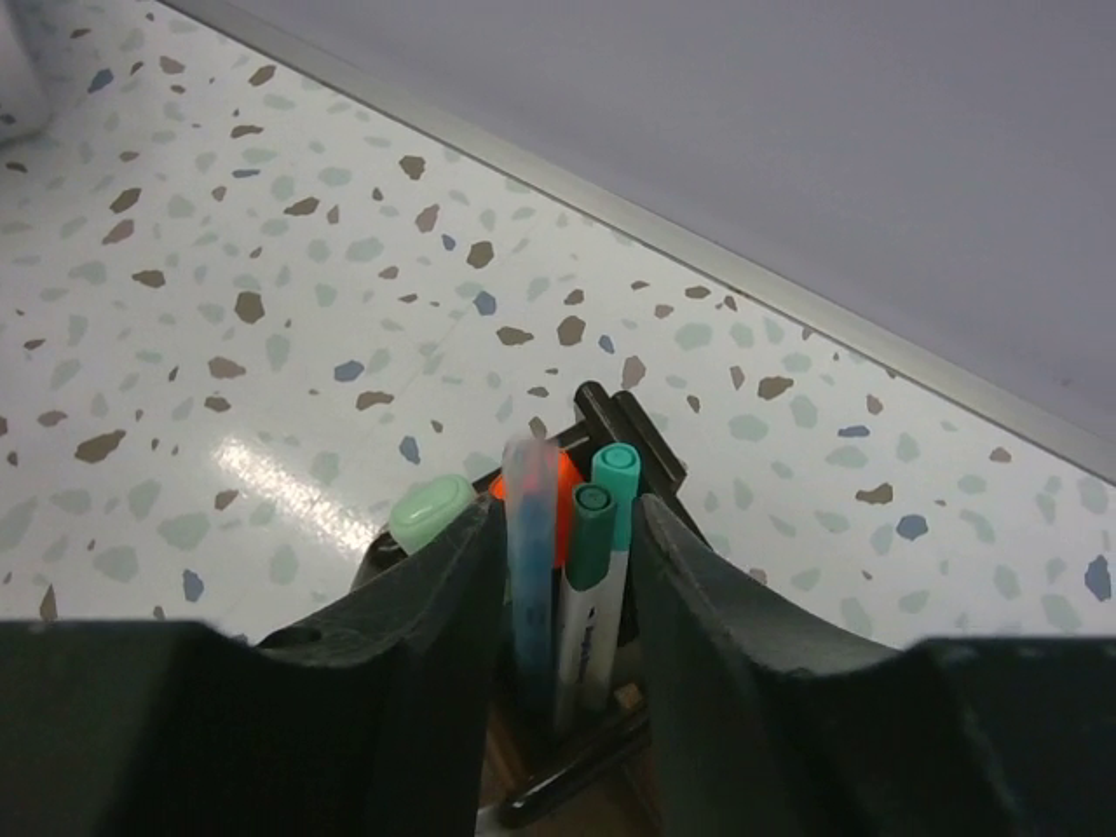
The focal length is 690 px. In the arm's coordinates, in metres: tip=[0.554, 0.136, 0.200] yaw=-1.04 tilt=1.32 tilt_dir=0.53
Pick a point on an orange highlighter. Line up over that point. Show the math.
Orange highlighter: pixel (571, 478)
Spot straight below the gripper: (565, 538)
Gap right in the picture: about 0.001 m
Gap up in the picture: about 0.019 m
Picture right, in the arm's axes = (cos(yaw), sin(yaw)) = (cos(-1.04), sin(-1.04)) = (0.506, -0.862)
Picture up, in the arm's axes = (-sin(yaw), cos(yaw)) = (0.862, 0.506)
Move = gap right * picture right + gap up * picture up = 0.001 * (0.506, -0.862) + 0.019 * (0.862, 0.506) = (0.017, 0.009) m
New position = tip + move = (0.554, 0.136) + (0.017, 0.009) = (0.571, 0.145) m
Distance to move = sqrt(0.017^2 + 0.009^2) = 0.019 m
Already lined up (within 0.02 m)? 0.019 < 0.02, so yes
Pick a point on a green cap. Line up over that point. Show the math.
Green cap: pixel (595, 510)
Spot straight below the gripper: (565, 538)
Gap right in the picture: about 0.007 m
Gap up in the picture: about 0.006 m
Picture right, in the arm's axes = (cos(yaw), sin(yaw)) = (cos(-1.04), sin(-1.04)) = (0.506, -0.862)
Picture up, in the arm's axes = (-sin(yaw), cos(yaw)) = (0.862, 0.506)
Move = gap right * picture right + gap up * picture up = 0.007 * (0.506, -0.862) + 0.006 * (0.862, 0.506) = (0.009, -0.003) m
New position = tip + move = (0.554, 0.136) + (0.009, -0.003) = (0.563, 0.133) m
Distance to move = sqrt(0.009^2 + (-0.003)^2) = 0.009 m
Already lined up (within 0.02 m)? 0.009 < 0.02, so yes
